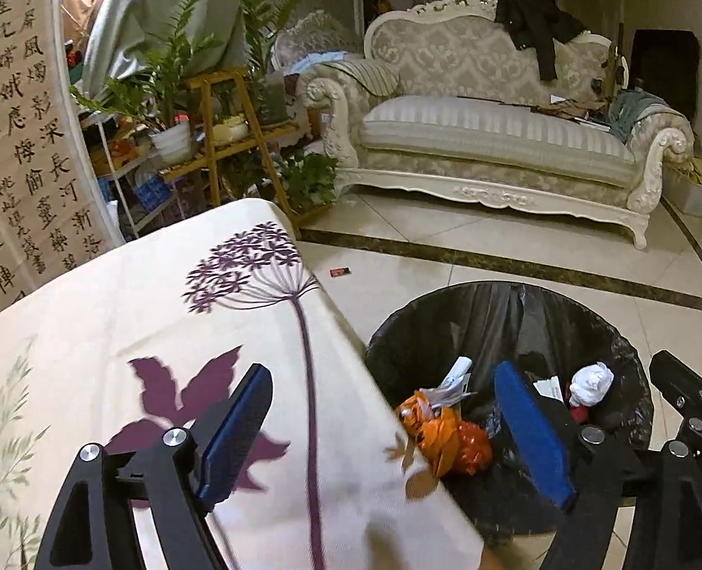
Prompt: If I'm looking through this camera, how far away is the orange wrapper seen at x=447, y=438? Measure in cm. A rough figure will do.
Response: 24 cm

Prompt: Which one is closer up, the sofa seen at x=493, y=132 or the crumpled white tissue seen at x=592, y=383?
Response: The crumpled white tissue

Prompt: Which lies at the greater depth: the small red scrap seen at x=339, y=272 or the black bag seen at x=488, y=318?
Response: The small red scrap

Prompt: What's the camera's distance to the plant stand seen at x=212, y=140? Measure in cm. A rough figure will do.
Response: 101 cm

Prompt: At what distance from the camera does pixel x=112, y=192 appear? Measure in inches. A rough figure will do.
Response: 40 in

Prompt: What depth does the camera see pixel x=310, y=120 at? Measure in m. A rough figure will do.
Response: 2.53 m

